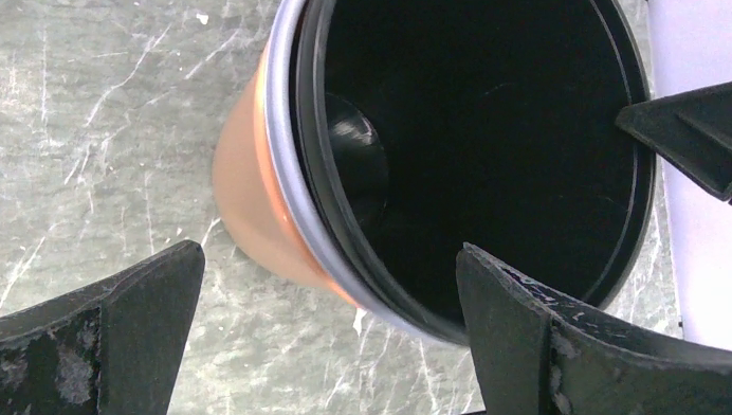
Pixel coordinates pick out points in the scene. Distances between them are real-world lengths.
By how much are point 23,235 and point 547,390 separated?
0.433m

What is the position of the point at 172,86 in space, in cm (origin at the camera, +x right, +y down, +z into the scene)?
(-19.3, -12.1, 44.3)

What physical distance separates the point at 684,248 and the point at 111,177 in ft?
2.985

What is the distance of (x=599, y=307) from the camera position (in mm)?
256

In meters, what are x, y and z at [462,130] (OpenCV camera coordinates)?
(0.079, -0.063, 0.379)

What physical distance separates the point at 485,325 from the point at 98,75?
0.434m

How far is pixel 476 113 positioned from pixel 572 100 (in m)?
0.072

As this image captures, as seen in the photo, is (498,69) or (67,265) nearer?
(498,69)

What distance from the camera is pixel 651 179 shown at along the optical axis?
288 mm

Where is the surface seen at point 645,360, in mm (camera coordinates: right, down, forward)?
(34, 19, 58)

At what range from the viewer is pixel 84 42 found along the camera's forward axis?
0.409 metres

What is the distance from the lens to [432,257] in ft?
1.150

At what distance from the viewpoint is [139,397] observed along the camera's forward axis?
10.4cm

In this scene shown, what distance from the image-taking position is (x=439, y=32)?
33.4 cm

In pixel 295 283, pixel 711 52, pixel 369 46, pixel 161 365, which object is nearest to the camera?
pixel 161 365

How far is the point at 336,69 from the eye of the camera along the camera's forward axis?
0.384 m

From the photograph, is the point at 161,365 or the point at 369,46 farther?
the point at 369,46

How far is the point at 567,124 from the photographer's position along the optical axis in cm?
32.6

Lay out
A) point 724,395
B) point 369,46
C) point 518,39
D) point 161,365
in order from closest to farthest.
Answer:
point 724,395 < point 161,365 < point 518,39 < point 369,46

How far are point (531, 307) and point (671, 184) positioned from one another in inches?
36.46

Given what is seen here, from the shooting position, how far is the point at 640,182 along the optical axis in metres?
0.290

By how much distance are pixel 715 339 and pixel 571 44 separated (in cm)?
72.9

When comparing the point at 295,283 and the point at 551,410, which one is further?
the point at 295,283
